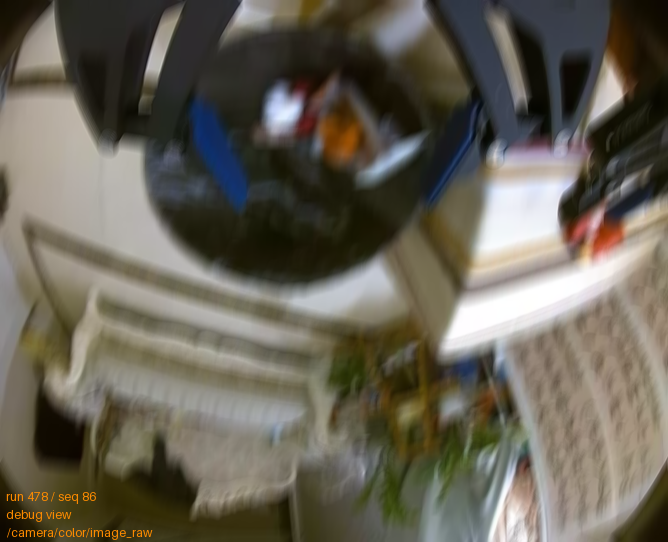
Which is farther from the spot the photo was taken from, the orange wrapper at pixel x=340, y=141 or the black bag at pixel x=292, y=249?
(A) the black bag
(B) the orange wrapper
A
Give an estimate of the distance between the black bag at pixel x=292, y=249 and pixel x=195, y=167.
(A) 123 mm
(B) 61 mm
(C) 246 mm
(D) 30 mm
C
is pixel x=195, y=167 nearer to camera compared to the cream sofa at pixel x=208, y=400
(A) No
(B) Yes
B
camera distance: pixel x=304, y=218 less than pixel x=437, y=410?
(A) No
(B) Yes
B
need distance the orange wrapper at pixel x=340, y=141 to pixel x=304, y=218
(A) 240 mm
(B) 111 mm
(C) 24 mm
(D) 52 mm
B
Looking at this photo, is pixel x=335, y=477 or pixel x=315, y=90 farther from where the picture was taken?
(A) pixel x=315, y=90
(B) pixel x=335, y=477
B
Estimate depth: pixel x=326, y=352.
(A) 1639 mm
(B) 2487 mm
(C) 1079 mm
A
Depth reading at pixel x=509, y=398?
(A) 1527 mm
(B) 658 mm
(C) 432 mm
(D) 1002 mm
D
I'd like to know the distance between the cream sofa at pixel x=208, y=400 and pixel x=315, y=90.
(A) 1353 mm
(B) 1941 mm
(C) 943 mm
A
